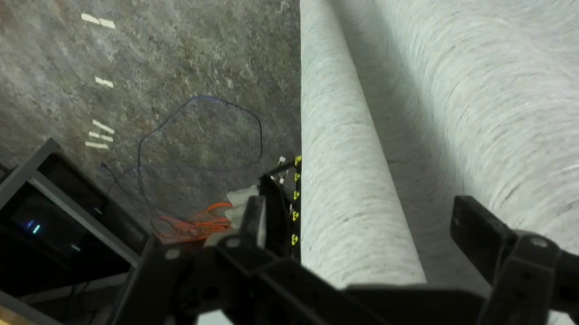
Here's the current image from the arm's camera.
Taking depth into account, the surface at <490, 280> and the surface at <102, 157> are 6.8 ft apart.
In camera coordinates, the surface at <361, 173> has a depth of 1.1 ft.
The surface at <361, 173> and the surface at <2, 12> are 5.7 ft apart.
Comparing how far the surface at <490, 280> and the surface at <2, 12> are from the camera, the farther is the surface at <2, 12>.
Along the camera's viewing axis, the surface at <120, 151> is 6.1 ft out.
